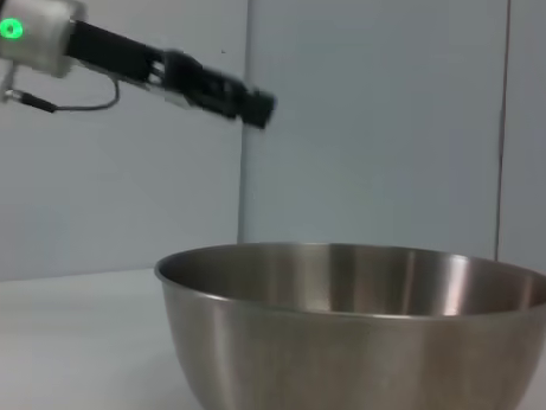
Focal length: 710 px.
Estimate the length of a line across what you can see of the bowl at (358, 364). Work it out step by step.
Real size ≈ 18.6 cm
Edges: (178, 356), (539, 356)
Size in the image = 539 - 178 = 361 px
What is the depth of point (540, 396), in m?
0.505
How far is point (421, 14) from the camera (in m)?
0.769
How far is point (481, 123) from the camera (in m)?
0.724
